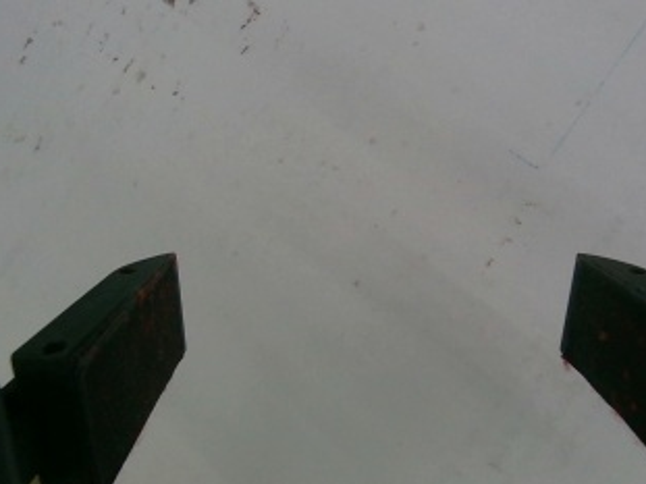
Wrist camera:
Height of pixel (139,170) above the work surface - 0.0cm
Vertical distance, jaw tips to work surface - 9.8cm
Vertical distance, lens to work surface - 21.0cm
